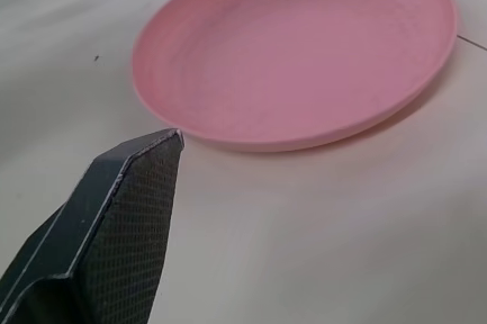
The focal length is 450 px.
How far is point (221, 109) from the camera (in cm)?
25.9
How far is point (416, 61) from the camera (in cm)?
25.8
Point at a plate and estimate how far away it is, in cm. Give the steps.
Pixel: (290, 50)
Edges: (136, 88), (456, 9)
Size in the image = sqrt((456 - 136)**2 + (88 - 9)**2) = 330 px
Actual size ~ 19.3 cm
Depth = focal length * actual size / size in the image = 450 * 19.3 / 330 = 26.3 cm
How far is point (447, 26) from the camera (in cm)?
25.5
